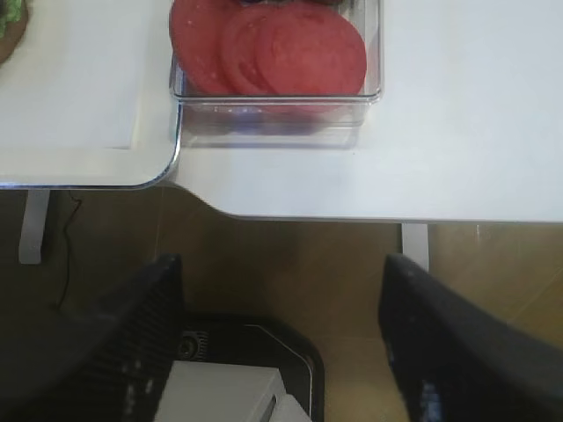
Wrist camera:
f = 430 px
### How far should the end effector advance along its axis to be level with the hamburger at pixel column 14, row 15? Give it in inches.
9.6 in.

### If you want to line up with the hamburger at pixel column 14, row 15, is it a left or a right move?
For the hamburger at pixel column 14, row 15, it's left.

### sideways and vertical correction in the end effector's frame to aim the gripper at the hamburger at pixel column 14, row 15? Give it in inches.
It's 7.8 in left and 3.0 in up in the gripper's frame.

